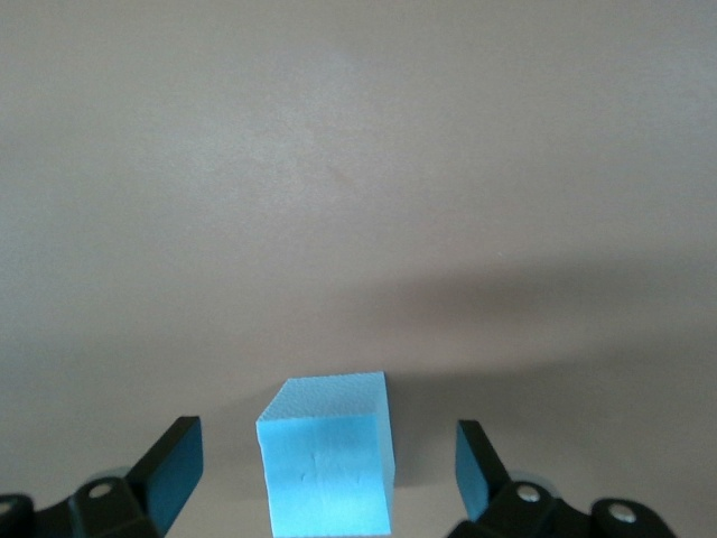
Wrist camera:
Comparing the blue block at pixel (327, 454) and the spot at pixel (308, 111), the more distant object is the spot at pixel (308, 111).
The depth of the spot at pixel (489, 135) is 24 centimeters.
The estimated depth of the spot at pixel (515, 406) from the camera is 25 centimeters.
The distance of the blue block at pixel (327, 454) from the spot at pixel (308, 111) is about 18 centimeters.
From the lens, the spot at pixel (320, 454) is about 20 centimeters away.
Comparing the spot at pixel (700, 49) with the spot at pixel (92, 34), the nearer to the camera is the spot at pixel (700, 49).
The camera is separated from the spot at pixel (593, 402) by 24 centimeters.
